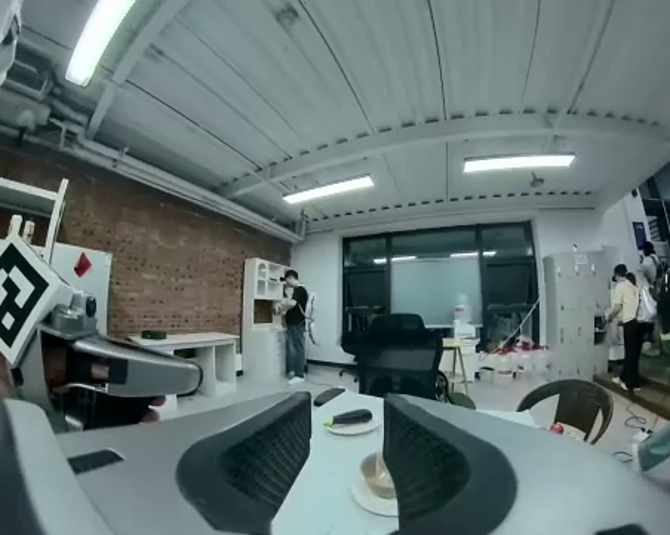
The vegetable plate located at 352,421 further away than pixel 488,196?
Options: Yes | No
No
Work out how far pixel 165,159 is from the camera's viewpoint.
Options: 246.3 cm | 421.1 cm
246.3 cm
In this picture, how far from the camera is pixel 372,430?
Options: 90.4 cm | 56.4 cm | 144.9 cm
56.4 cm
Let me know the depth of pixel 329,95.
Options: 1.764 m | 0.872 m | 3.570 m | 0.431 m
1.764 m
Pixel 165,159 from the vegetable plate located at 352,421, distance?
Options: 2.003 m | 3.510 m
3.510 m
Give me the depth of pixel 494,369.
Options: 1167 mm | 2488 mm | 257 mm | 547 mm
2488 mm
